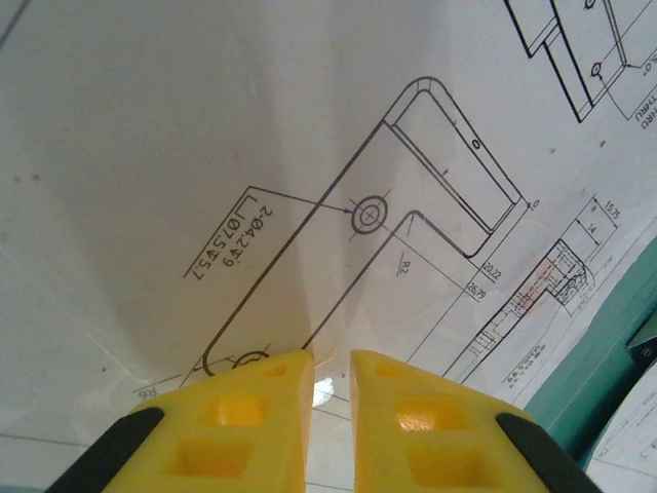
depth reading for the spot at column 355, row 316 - 9.2 cm
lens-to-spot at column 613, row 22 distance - 8.9 cm
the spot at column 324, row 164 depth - 7.2 cm
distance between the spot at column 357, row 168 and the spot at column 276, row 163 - 1.6 cm
